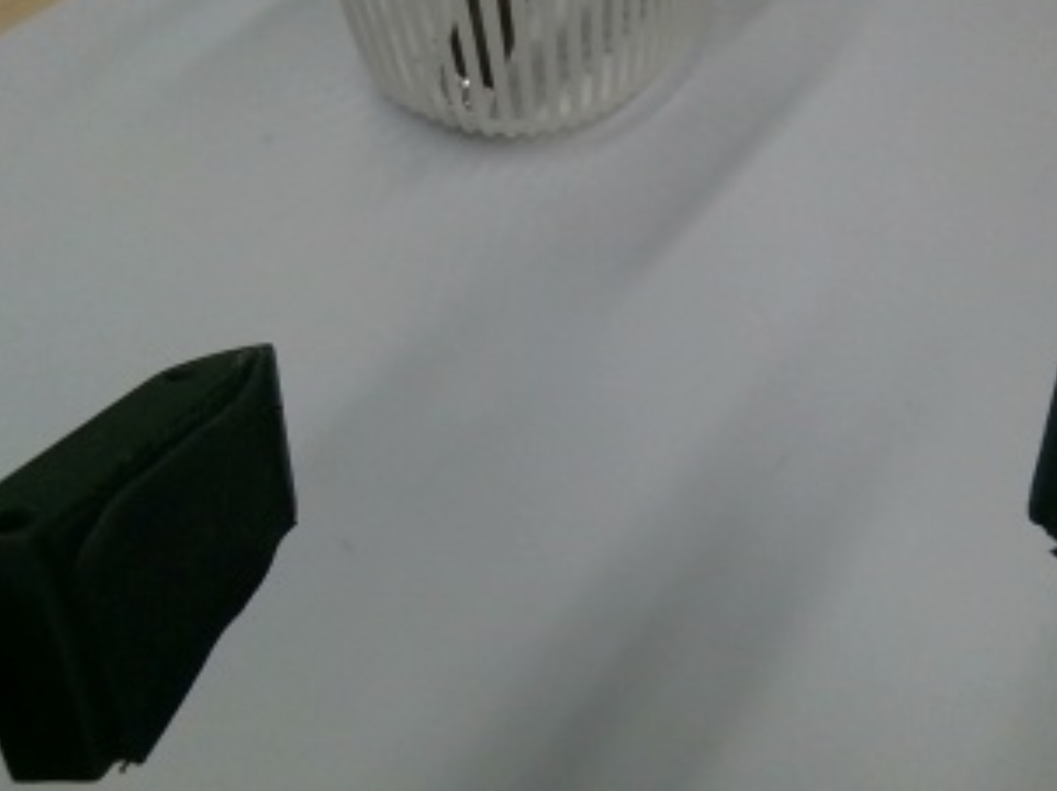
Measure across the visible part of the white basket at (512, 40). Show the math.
Actual size: about 9.8 cm
Opposite edges: (358, 43), (677, 43)
Size in pixels = 677 - 358 = 319 px
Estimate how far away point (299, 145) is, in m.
0.24
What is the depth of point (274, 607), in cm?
17.6
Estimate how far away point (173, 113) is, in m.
0.25
